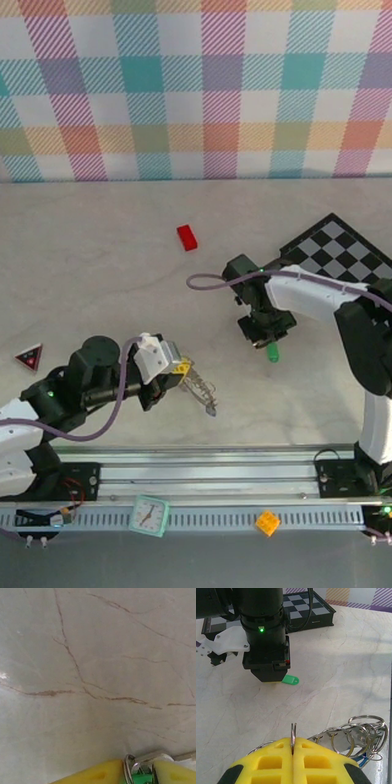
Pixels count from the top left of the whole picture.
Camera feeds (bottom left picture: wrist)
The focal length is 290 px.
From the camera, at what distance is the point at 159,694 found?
0.288 feet

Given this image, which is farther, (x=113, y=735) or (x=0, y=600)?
(x=113, y=735)

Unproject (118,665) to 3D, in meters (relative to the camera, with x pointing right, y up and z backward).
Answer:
(0.006, 0.006, -0.083)

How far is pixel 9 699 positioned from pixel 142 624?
0.142 feet

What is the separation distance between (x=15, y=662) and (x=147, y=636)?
1.43 inches

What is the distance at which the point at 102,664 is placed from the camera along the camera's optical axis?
0.270 feet

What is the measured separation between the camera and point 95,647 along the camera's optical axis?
0.080 metres

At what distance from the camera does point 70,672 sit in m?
0.083

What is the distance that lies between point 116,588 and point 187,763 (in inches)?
2.58

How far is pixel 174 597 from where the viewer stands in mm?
74

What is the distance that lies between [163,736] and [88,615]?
47mm

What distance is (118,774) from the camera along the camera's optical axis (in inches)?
3.25

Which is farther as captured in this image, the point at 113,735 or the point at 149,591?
the point at 113,735

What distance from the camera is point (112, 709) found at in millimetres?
90

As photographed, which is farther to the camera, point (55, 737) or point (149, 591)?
point (55, 737)

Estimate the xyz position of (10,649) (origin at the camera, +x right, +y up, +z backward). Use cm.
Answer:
(-2.3, 1.0, -8.0)

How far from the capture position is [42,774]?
0.101 m

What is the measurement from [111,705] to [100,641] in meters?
0.021

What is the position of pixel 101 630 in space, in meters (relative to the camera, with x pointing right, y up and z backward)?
(0.001, 0.015, -0.078)

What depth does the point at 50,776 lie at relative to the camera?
0.102 metres
